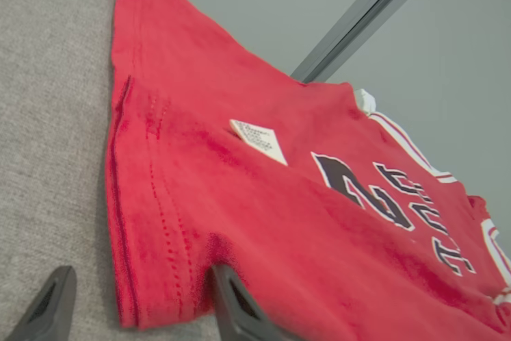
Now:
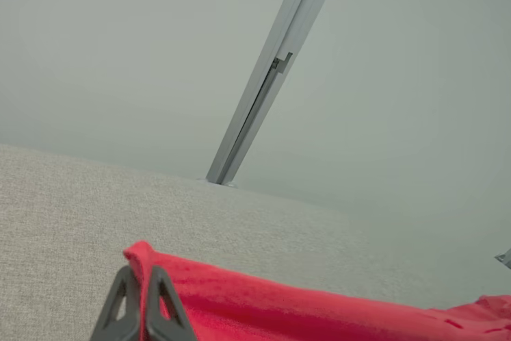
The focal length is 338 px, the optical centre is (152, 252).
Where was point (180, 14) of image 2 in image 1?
out of view
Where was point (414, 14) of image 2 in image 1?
out of view
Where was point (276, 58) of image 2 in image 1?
out of view
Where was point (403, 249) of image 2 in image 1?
hidden
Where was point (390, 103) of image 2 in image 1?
[504, 69]
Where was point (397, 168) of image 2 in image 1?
[475, 147]
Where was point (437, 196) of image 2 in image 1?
[499, 191]
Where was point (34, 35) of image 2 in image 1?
out of view
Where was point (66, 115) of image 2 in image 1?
out of view
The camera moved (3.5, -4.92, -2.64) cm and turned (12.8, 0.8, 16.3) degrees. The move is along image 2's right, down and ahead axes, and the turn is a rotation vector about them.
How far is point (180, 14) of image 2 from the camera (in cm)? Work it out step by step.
Match in image 1: out of view, so can't triangulate
Depth by eye ≈ 51.9 cm
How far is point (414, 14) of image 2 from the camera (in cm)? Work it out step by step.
Match in image 1: out of view, so can't triangulate
Depth by eye ≈ 56.0 cm
